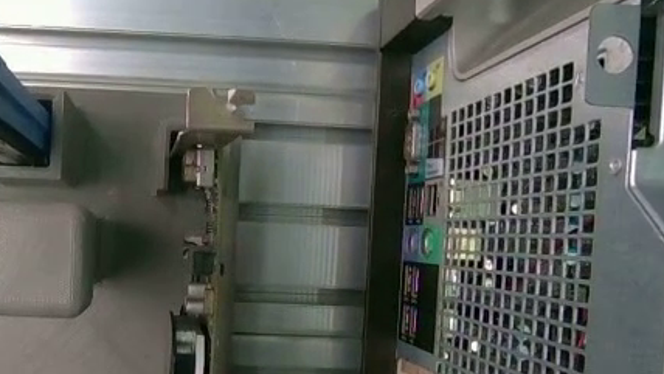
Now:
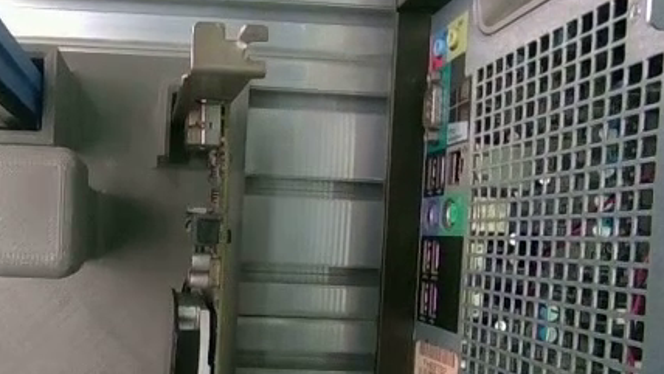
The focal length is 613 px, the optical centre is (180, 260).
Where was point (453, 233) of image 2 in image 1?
[431, 261]
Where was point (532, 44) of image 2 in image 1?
[498, 95]
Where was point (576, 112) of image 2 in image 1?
[533, 162]
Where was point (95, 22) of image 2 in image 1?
[100, 59]
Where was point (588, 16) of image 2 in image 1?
[542, 77]
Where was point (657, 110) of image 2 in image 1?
[595, 170]
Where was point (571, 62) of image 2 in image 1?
[529, 117]
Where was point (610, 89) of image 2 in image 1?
[560, 145]
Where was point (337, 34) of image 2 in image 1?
[325, 70]
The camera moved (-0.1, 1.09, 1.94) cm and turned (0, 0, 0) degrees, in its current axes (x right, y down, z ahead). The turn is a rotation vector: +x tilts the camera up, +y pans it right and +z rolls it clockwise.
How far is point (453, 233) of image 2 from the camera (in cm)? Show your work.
Match in image 1: (431, 261)
Lens distortion: small
With the camera's turn undone = (431, 261) rotated by (0, 0, 0) degrees = (431, 261)
Disparity in y = 261 - 233 = 28 px
Pixels from centre = 261 - 260 = 1 px
Depth = (focal length * move down - pixels from centre * move ahead) / disparity = (613 * 1.09 - 1 * 1.94) / 28 = (668.17 - 1.94) / 28 = 666.23 / 28 = 23.8 cm
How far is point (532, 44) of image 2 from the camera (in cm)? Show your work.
Match in image 1: (498, 95)
Lens distortion: small
With the camera's turn undone = (498, 95) rotated by (0, 0, 0) degrees = (498, 95)
Disparity in y = 95 - 44 = 51 px
Pixels from centre = 95 - 260 = -165 px
Depth = (focal length * move down - pixels from centre * move ahead) / disparity = (613 * 1.09 - (-165) * 1.94) / 51 = (668.17 - (-320.1)) / 51 = 988.27 / 51 = 19.4 cm
